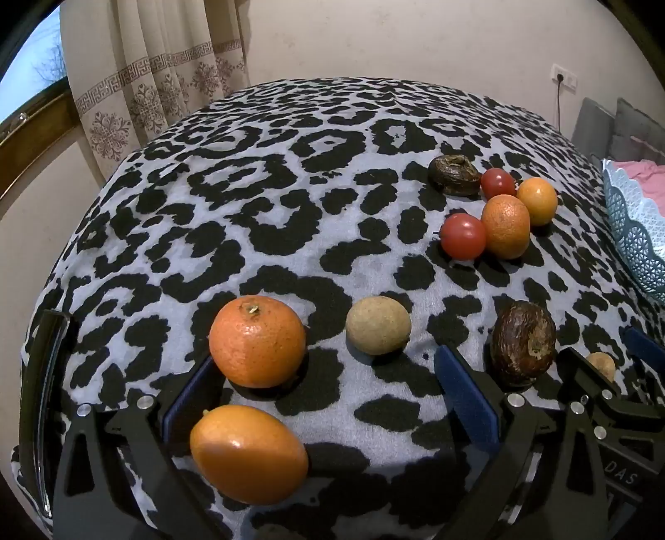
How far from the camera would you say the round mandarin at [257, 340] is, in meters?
The depth is 0.085 m.
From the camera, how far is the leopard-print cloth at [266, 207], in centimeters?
It's about 16.9 cm away.
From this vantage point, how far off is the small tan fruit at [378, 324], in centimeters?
It's 9.8 cm away.
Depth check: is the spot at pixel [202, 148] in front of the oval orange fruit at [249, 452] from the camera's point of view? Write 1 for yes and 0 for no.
0
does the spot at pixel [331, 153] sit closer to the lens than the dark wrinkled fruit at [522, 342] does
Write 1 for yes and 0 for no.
0
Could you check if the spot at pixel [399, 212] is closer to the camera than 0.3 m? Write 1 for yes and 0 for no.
1
